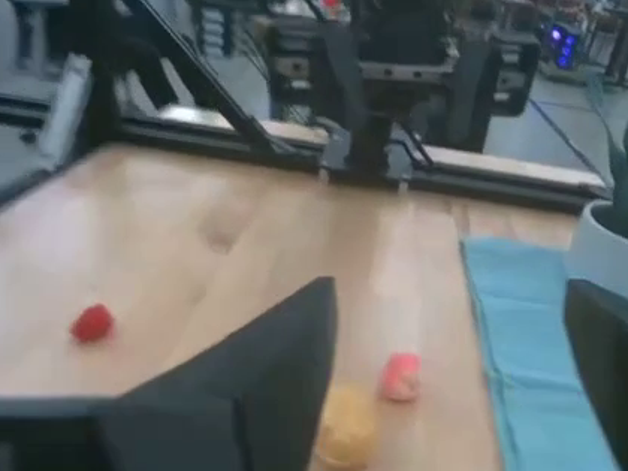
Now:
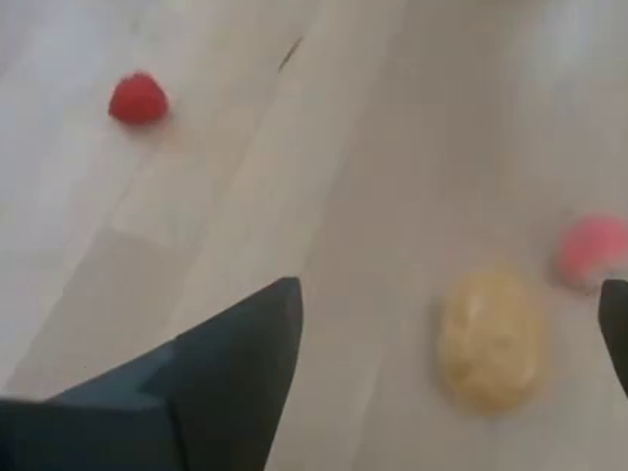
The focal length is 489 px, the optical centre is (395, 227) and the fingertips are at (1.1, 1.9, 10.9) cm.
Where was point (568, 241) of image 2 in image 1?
[387, 368]
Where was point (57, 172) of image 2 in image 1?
[24, 372]
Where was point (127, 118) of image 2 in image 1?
[84, 336]
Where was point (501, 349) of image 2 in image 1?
[356, 432]
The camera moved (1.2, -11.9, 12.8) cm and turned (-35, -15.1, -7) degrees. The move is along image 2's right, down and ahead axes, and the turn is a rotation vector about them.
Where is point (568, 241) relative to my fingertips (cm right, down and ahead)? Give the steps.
Same point in image 1: (387, 368)
Lens distortion: small
Corrected for the turn = (387, 368) rotated by (35, 15.1, 7) degrees = (525, 64)
Shift in y = 64 - 241 = -177 px
Pixels from centre = 64 - 227 = -163 px
Depth = (focal length * move down - pixels from centre * move ahead) / shift = (489 * (-11.9) - (-163) * 12.8) / (-177) = (-5819.1 - (-2086.4)) / (-177) = -3732.7 / (-177) = 21.1 cm
Right of the camera = (x - centre x) * depth / focal length = (568 - 395) * 21.1 / 489 = 7.5 cm
Down from the camera = (y - centre y) * depth / focal length = (241 - 227) * 21.1 / 489 = 0.6 cm
From the fingertips = (right, down, depth) - fingertips = (7.5, 0.6, 21.1) - (1.1, 1.9, 10.9) = (6.4, -1.3, 10.2) cm
Is that point where the fingertips would close? no
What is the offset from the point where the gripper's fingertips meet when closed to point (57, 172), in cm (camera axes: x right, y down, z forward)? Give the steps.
Same point in image 1: (24, 372)
Lens distortion: small
Corrected for the turn = (24, 372) rotated by (35, 15.1, 7) degrees = (194, 29)
Shift in y = 29 - 172 = -143 px
Pixels from centre = 29 - 227 = -198 px
Depth = (focal length * move down - pixels from centre * move ahead) / shift = (489 * (-11.9) - (-198) * 12.8) / (-143) = (-5819.1 - (-2534.4)) / (-143) = -3284.7 / (-143) = 23.0 cm
Right of the camera ~ -16.1 cm
Down from the camera ~ -2.6 cm
From the fingertips = (right, down, depth) - fingertips = (-16.1, -2.6, 23.0) - (1.1, 1.9, 10.9) = (-17.2, -4.5, 12.1) cm
Is that point where the fingertips would close? no
